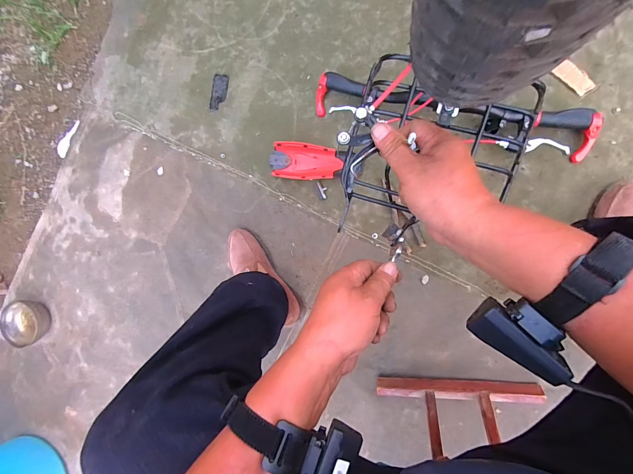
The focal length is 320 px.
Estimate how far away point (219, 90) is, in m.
0.776
